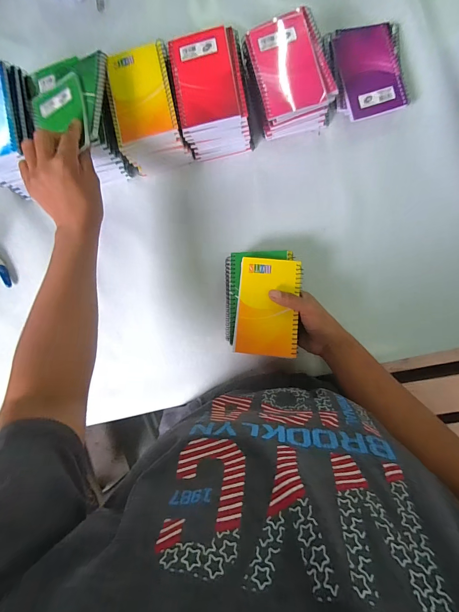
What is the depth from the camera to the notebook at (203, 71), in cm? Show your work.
Edge pixels: (198, 31), (214, 121)
Real size across the line of sight ≈ 12.3 cm
Apparent size = √((214 − 198)² + (121 − 31)²) = 91 px
Focal length ≈ 300 px
Distance from the camera = focal length × real size / apparent size = 300 × 12.3 / 91 = 40.5 cm
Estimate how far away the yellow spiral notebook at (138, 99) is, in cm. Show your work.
Edge pixels: (133, 48), (149, 136)
Real size across the line of sight ≈ 12.4 cm
Apparent size = √((149 − 133)² + (136 − 48)²) = 89 px
Distance from the camera = focal length × real size / apparent size = 300 × 12.4 / 89 = 41.8 cm
